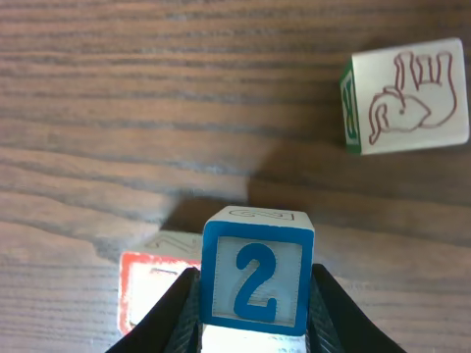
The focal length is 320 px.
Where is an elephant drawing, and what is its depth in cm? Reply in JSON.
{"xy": [408, 97], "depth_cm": 9.1}
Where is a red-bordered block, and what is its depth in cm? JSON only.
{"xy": [148, 288], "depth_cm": 10.5}
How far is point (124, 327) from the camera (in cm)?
10.8
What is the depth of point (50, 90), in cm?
14.0
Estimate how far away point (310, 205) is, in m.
0.127
